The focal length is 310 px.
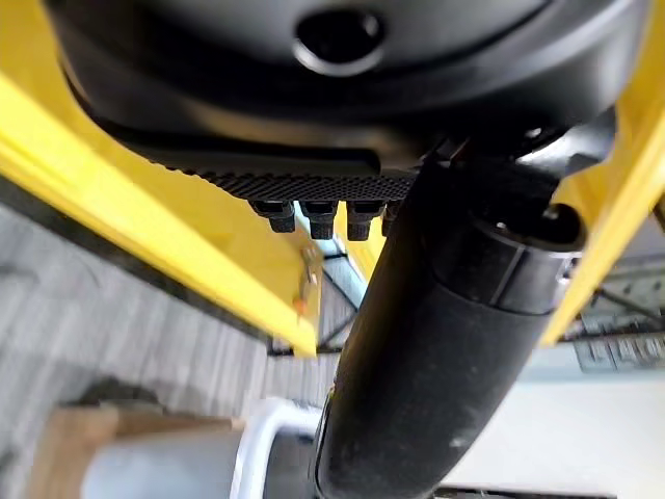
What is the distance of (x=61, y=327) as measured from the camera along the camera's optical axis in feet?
1.884

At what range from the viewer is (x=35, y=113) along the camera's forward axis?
1.328 feet

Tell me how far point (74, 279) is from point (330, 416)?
72.6 cm

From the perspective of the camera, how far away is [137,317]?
717mm

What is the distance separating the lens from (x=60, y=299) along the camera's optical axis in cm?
57.7

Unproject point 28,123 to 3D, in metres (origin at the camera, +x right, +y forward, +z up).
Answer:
(-0.402, 0.397, 0.179)

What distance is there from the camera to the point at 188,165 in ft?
0.214

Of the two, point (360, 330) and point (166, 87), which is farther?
point (360, 330)

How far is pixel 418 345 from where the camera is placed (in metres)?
0.064

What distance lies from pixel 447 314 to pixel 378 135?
0.035 m

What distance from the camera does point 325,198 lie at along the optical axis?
0.310 feet

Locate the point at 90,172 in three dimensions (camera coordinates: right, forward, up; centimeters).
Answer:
(-38.0, 47.4, 13.8)

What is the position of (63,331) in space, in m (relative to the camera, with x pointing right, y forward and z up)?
(-0.512, 0.577, -0.122)

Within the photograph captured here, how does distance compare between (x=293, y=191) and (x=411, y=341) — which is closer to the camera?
(x=411, y=341)

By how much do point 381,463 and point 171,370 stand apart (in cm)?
86.5

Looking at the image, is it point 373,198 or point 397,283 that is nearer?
point 397,283

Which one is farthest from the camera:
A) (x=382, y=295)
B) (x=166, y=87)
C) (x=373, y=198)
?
(x=373, y=198)

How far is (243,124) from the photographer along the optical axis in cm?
5.2

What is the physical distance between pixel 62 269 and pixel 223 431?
18.76 inches

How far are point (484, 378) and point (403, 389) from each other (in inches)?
0.66

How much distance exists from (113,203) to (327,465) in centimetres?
57.8

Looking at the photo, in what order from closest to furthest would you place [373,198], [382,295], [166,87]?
[166,87]
[382,295]
[373,198]

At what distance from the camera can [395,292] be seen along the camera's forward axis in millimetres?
65
